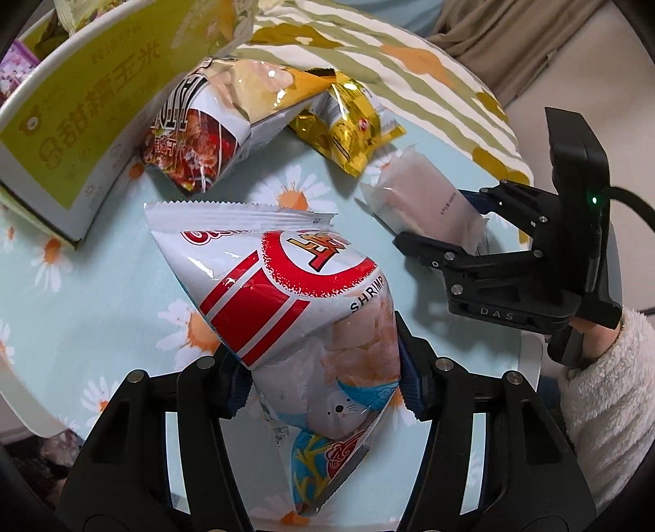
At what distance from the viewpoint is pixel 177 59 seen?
0.127 metres

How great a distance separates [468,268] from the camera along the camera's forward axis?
12.5 cm

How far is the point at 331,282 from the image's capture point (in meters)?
0.077

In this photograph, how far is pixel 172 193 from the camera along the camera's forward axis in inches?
5.73

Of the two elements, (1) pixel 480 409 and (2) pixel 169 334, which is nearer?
(1) pixel 480 409

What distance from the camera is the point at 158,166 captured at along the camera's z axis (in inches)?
4.72

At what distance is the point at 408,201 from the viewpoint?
0.161 metres

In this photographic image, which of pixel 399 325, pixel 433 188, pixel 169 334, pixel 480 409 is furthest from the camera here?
pixel 433 188

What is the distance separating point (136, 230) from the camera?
0.133 m

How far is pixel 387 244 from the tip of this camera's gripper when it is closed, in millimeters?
78

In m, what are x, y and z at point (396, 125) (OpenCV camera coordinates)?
(0.060, -0.108, 0.189)

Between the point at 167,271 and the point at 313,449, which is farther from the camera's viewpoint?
the point at 167,271

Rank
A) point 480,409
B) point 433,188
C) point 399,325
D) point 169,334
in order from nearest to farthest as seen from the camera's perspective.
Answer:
1. point 480,409
2. point 399,325
3. point 169,334
4. point 433,188

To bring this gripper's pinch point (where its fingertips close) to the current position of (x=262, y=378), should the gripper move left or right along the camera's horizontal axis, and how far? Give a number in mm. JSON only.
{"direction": "left", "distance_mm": 21}

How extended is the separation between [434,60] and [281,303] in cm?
99.8

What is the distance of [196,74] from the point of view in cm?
10.0

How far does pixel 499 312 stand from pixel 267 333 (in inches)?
4.49

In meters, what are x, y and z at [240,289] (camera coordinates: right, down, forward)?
(-0.024, 0.010, 0.068)

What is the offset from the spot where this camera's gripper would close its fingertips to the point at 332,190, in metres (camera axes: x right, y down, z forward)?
(0.005, -0.079, 0.049)

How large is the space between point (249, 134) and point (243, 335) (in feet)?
0.339

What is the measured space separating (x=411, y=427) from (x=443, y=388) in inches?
4.47

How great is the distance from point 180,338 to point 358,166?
0.159 m

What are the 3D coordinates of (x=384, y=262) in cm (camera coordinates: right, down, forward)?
(4.1, 0.7, 17.4)

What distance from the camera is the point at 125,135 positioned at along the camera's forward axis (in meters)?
0.123

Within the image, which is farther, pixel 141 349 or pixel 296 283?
pixel 141 349

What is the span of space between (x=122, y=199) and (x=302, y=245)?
0.151 metres

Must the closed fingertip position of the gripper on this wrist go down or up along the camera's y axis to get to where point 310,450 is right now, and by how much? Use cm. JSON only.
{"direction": "down", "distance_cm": 3.8}
